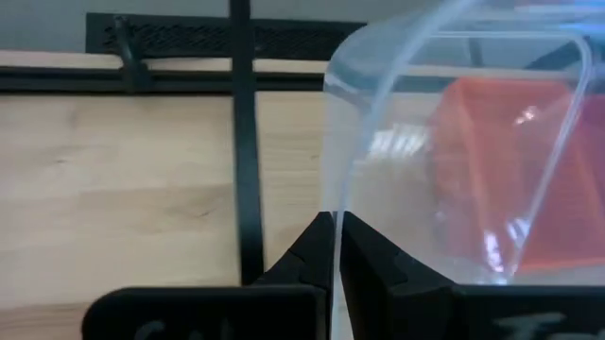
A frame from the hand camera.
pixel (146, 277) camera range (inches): 10.9
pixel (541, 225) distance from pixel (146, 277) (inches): 14.8
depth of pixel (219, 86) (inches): 12.3
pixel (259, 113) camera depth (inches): 11.3
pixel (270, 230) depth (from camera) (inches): 10.4
